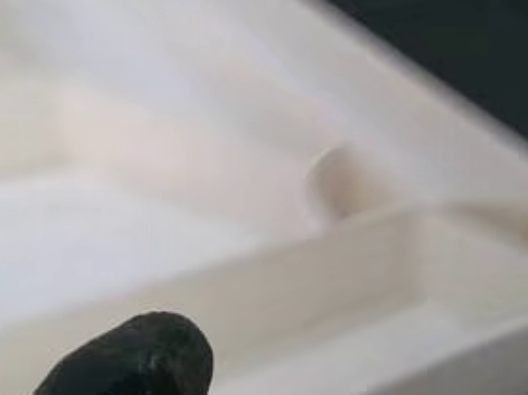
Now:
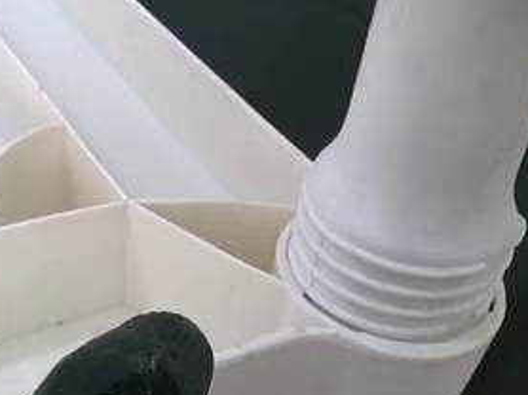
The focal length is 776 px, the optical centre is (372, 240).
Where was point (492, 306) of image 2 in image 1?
out of view
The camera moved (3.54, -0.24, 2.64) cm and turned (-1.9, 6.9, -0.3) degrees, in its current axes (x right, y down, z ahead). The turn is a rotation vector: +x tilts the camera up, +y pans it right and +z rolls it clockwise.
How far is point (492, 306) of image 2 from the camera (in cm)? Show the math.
Same point in image 1: out of view, so can't triangulate
Estimated depth ≈ 22.1 cm
